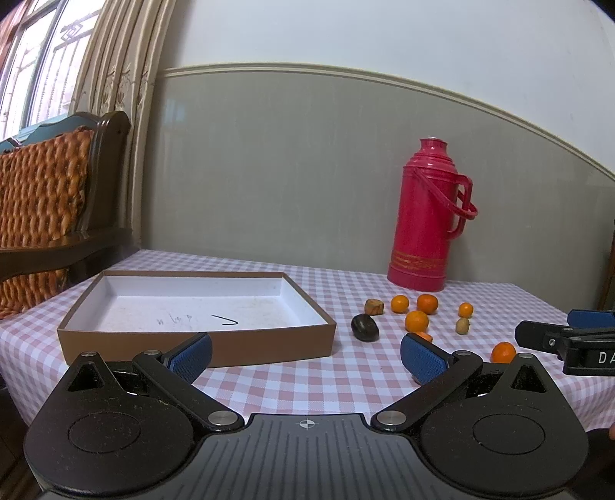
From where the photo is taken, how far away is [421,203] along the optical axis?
0.602 m

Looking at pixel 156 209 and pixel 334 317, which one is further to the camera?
pixel 156 209

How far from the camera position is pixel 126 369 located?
8.2 centimetres

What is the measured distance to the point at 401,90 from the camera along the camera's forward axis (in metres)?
0.663

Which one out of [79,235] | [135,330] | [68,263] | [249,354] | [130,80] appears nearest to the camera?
[249,354]

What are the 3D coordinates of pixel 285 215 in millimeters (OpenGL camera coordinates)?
(-59, 132, -753)

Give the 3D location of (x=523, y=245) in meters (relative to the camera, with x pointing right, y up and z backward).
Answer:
(0.721, 0.067, -0.758)

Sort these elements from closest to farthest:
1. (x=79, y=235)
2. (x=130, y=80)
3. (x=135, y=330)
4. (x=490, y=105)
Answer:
(x=135, y=330), (x=79, y=235), (x=130, y=80), (x=490, y=105)

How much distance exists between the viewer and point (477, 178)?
715mm

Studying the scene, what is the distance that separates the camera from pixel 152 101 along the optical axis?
2.194 feet

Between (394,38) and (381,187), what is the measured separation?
1.610 feet

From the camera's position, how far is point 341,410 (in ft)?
0.809

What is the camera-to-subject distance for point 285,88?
66.9 cm

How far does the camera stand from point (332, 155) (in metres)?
0.714

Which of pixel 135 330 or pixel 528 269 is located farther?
pixel 528 269

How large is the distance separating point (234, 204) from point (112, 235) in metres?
0.340

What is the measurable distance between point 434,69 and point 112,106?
0.965 metres

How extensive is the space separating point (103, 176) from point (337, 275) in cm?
66.5

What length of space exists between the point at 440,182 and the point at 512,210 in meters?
0.388

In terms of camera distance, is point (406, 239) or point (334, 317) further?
point (406, 239)

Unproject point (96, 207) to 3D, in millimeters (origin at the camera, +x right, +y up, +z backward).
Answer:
(-535, 146, -573)

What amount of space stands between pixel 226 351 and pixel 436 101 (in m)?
0.818

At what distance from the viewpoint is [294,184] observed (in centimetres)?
73.3
